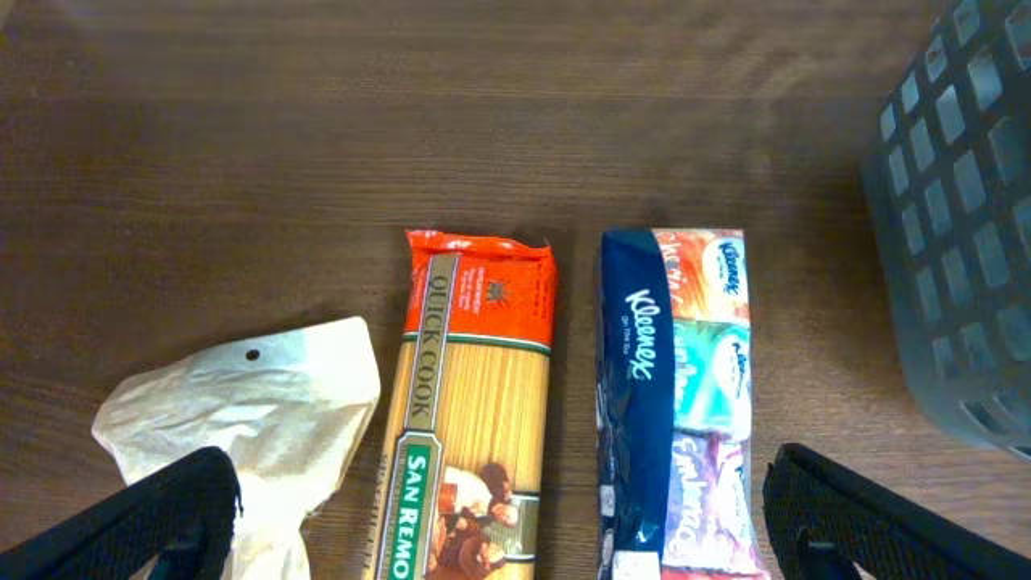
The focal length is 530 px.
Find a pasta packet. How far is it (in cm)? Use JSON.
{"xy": [456, 501], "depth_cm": 25.4}
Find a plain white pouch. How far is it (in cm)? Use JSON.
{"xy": [269, 397], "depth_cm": 28.9}
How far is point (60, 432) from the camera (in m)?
0.315
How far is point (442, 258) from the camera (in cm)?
30.5
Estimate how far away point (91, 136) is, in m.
0.401
